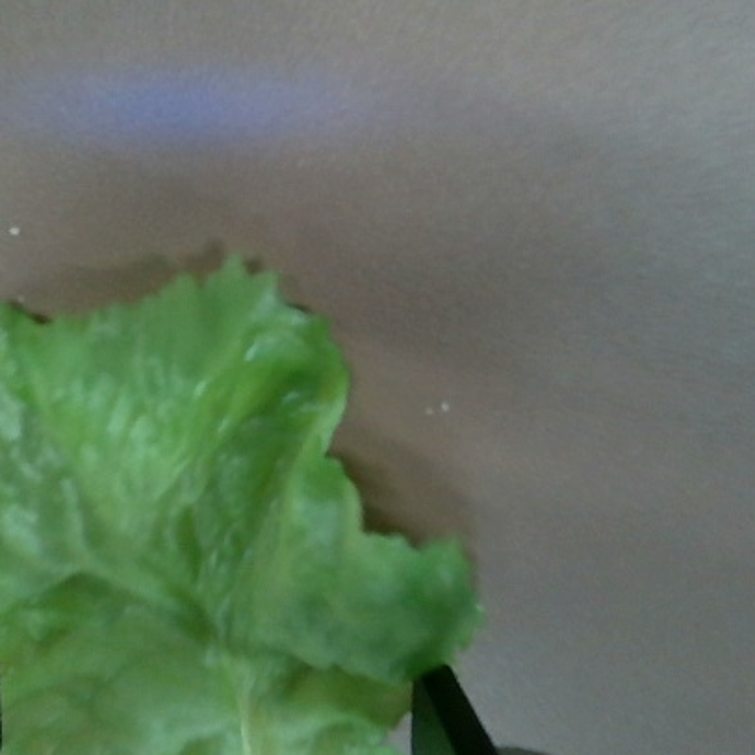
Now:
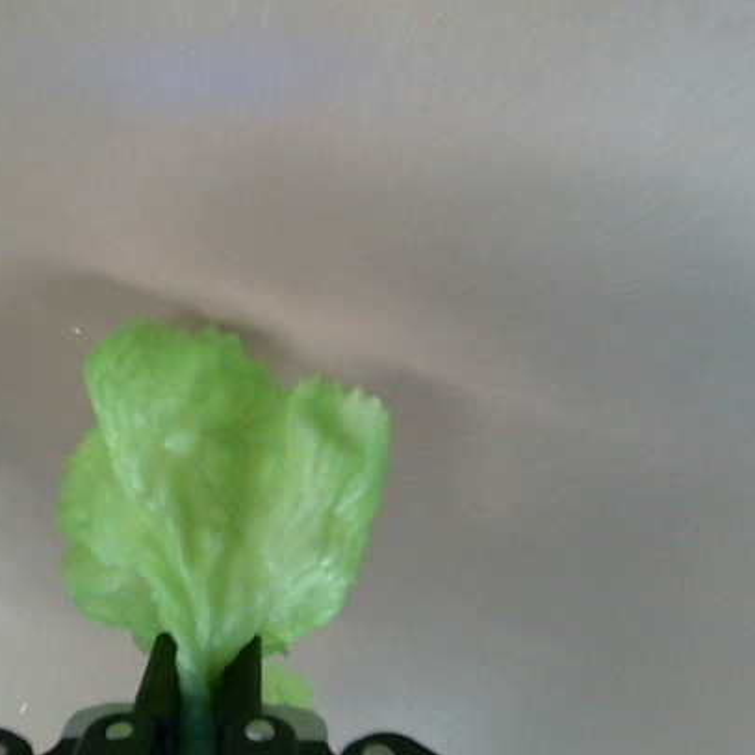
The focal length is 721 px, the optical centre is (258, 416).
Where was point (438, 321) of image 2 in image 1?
[684, 206]
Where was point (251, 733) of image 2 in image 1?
on the gripper
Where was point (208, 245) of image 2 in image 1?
[251, 48]
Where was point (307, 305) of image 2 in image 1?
[433, 172]
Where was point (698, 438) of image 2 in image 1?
out of view
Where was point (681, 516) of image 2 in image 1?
out of view
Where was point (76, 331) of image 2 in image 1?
[10, 226]
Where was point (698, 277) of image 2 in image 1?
out of view
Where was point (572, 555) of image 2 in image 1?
out of view
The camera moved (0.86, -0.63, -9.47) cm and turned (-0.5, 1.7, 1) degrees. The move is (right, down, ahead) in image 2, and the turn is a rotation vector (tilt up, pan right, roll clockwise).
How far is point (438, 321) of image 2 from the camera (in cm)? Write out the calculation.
In image 1: (684, 206)
Lens distortion: small
Without the rotation = (684, 206) rotated by (0.5, -1.7, -1) degrees = (653, 196)
Parallax in x = 653 − 438 = 215 px
Pixels from centre = 653 − 258 = 395 px
Depth = (focal length × move right − pixels from centre × move ahead) ÷ parallax = (721 × 0.86 − 395 × (-9.47)) ÷ 215 = (620.06 − (-3740.65)) ÷ 215 = 4360.71 ÷ 215 = 20.3 cm
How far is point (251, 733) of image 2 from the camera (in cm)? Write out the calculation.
In image 1: it moves with the camera, so can't triangulate
Depth by eye ≈ 11.6 cm
